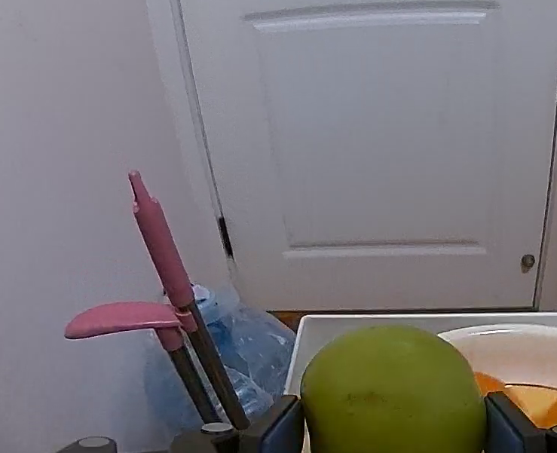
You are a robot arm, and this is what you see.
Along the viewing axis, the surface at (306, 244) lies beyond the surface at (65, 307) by 51.6 cm.
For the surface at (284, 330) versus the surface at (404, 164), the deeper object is the surface at (404, 164).
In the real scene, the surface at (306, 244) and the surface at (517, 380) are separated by 109.4 cm, point to point.
